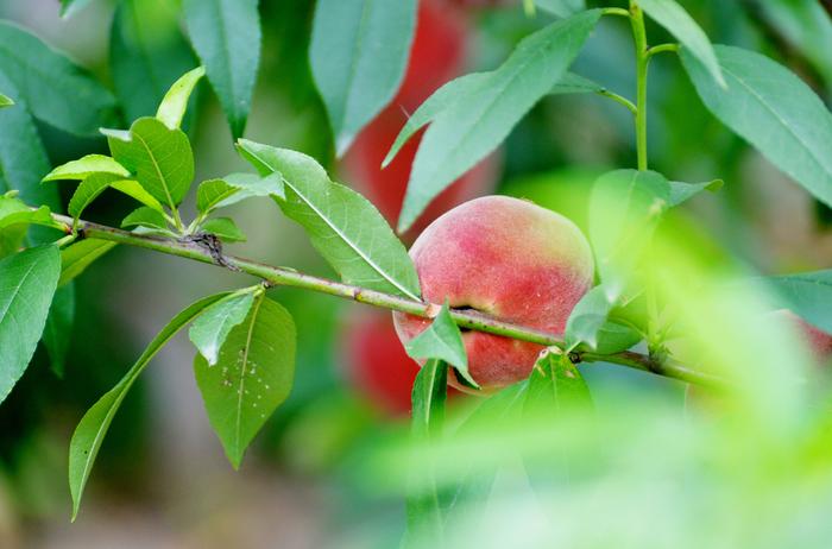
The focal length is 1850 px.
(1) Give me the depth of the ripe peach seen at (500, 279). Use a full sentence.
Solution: From where the picture was taken, the ripe peach seen at (500, 279) is about 61.5 cm away.
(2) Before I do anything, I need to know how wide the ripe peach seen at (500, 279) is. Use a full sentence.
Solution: The width across the ripe peach seen at (500, 279) works out to 6.6 cm.
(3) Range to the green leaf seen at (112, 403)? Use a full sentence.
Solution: The z-distance from the camera to the green leaf seen at (112, 403) is 61.1 cm.
